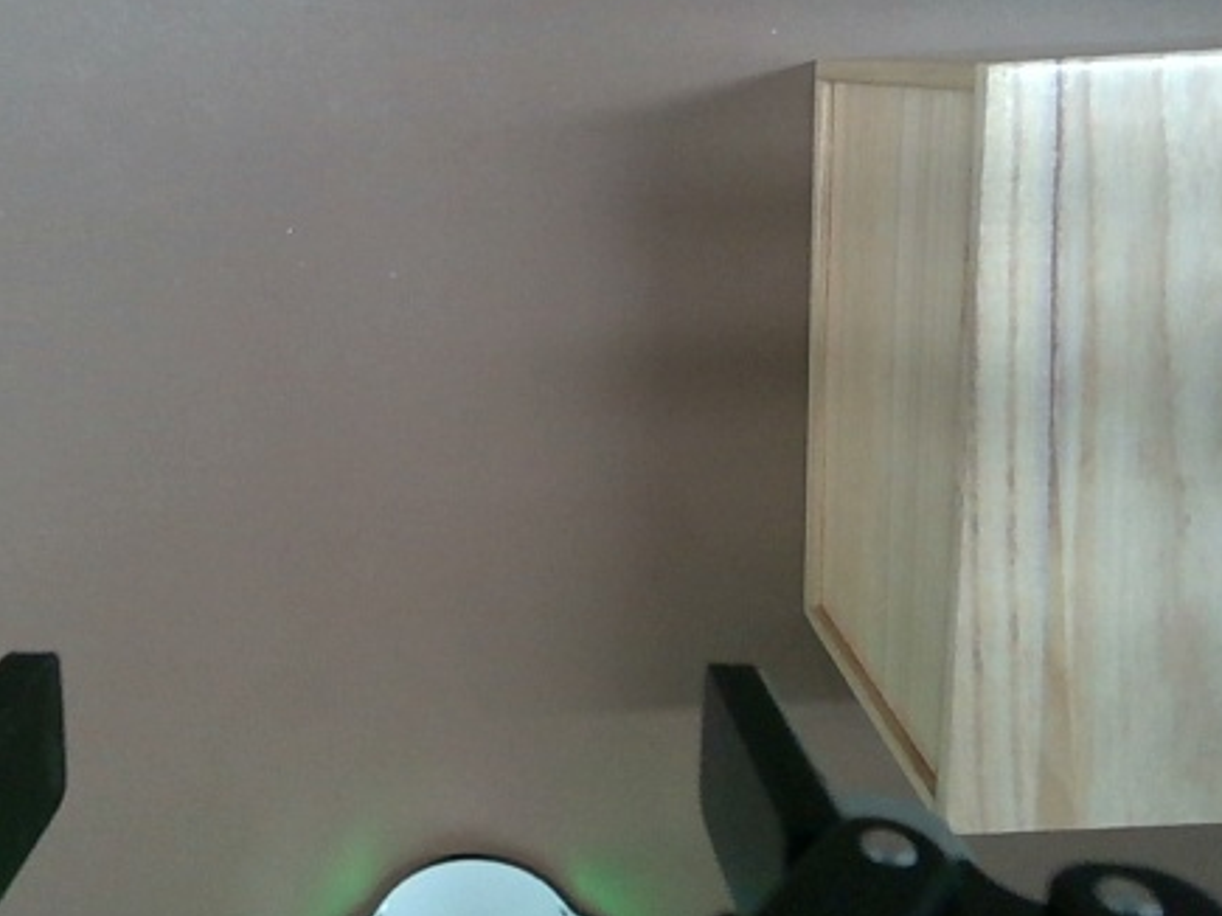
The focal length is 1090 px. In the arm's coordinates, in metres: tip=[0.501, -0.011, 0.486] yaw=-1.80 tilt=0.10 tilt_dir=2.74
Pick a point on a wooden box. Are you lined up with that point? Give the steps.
Wooden box: at (1077, 470)
Spot straight below the gripper: (449, 266)
Offset right in the picture: about 0.264 m
Offset up in the picture: about -0.061 m
Picture right, in the arm's axes = (cos(yaw), sin(yaw)) = (cos(-1.80), sin(-1.80)) = (-0.227, -0.974)
Picture up, in the arm's axes = (-sin(yaw), cos(yaw)) = (0.974, -0.227)
Move = offset right * picture right + offset up * picture up = 0.264 * (-0.227, -0.974) + (-0.061) * (0.974, -0.227) = (-0.119, -0.243) m
Goal = tip + move = (0.501, -0.011) + (-0.119, -0.243) = (0.382, -0.254) m
Length of the move = sqrt((-0.119)^2 + (-0.243)^2) = 0.271 m
Lined up (within 0.02 m)? 0.271 >= 0.02, so no
